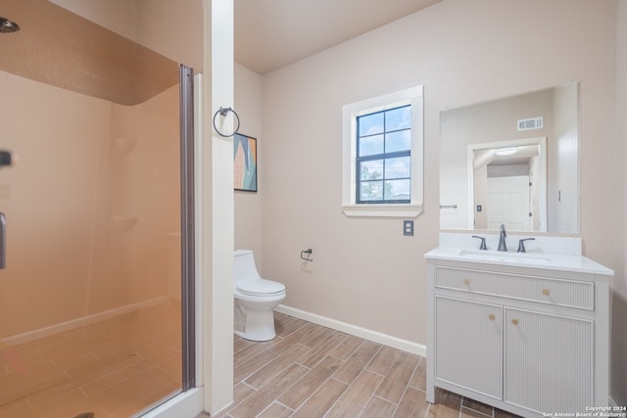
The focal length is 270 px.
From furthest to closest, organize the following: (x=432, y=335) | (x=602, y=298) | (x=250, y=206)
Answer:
1. (x=250, y=206)
2. (x=432, y=335)
3. (x=602, y=298)

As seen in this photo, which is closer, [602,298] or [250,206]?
[602,298]

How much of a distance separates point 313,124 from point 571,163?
1988 mm

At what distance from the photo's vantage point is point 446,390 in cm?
162

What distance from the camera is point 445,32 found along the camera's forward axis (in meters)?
1.99

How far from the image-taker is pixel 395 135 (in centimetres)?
231

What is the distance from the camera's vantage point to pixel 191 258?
151 cm

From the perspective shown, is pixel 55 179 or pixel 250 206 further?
pixel 250 206

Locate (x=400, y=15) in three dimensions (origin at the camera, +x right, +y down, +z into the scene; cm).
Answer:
(70, -157, 215)

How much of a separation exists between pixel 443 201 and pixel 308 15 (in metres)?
1.83

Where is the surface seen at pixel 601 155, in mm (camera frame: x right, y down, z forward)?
(1657, -310, 1531)

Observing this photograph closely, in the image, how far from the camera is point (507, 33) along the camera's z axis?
178 centimetres

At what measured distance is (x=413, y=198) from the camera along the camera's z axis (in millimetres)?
2115

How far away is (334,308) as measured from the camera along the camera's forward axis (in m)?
2.56

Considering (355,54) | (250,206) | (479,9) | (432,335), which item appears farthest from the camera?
(250,206)

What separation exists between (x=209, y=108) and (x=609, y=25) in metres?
2.31

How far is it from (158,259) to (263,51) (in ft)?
7.11

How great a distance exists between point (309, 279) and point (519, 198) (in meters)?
1.90

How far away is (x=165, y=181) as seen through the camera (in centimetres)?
168

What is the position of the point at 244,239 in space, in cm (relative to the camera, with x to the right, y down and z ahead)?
(-76, 33, 293)

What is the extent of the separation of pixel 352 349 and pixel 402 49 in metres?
2.50

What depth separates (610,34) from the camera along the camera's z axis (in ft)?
4.93

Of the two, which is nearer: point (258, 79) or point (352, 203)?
point (352, 203)
